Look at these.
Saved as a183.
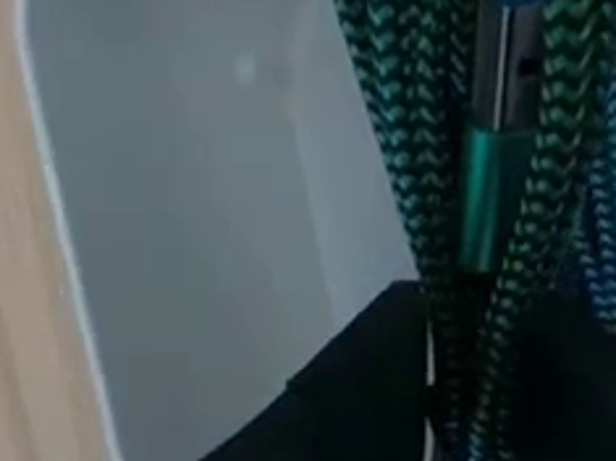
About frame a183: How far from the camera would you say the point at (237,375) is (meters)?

about 0.16 meters

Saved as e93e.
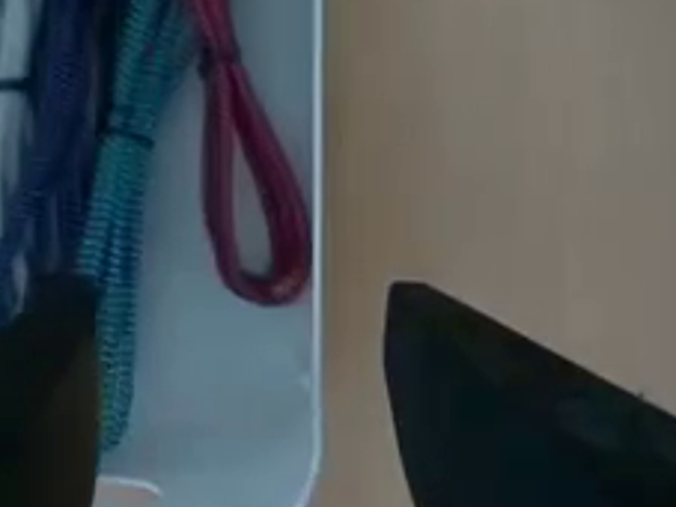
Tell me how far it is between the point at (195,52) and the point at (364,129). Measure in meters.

about 0.06 meters

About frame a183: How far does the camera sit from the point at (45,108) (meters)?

about 0.12 meters

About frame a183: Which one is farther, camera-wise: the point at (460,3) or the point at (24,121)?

the point at (24,121)

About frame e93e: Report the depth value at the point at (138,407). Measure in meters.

about 0.30 meters

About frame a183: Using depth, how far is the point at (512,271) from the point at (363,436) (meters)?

about 0.03 meters

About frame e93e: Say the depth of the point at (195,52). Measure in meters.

about 0.27 meters

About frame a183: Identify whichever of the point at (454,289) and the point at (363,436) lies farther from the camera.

the point at (454,289)

